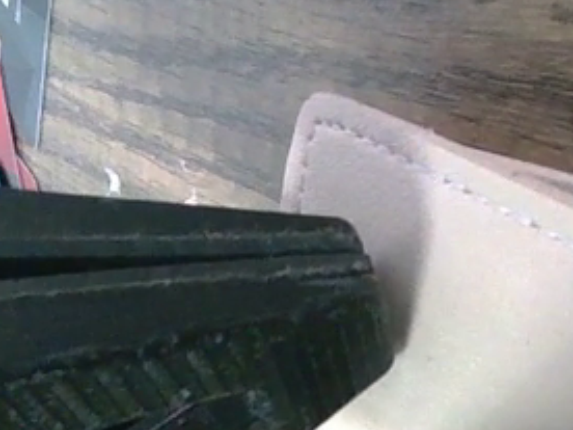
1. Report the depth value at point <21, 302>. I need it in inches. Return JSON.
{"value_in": 2.7}
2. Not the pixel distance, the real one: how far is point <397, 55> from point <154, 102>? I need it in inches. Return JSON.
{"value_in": 2.6}
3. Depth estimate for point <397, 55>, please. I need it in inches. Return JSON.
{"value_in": 4.0}
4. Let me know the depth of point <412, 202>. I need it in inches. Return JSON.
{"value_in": 3.3}
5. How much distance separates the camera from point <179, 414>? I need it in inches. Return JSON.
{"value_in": 3.4}
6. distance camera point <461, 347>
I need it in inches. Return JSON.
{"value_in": 3.2}
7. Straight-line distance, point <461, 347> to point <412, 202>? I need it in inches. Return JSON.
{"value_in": 0.6}
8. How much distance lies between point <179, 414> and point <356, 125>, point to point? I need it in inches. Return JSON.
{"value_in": 1.4}
